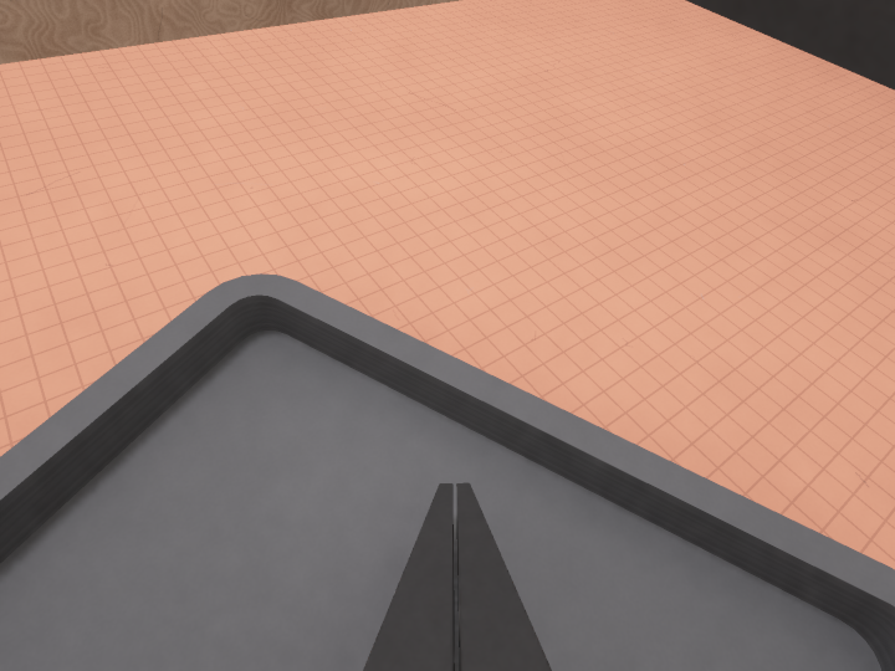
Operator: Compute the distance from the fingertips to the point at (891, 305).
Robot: 177 millimeters.
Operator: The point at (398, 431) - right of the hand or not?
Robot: Nope.
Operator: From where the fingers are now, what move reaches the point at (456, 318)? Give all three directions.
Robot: 1 millimeter to the right / 20 millimeters up / 60 millimeters forward.
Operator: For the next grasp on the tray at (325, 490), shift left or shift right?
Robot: Left.
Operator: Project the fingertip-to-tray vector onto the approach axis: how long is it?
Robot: 8 millimeters.
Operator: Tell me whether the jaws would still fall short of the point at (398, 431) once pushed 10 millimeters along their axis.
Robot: Yep.
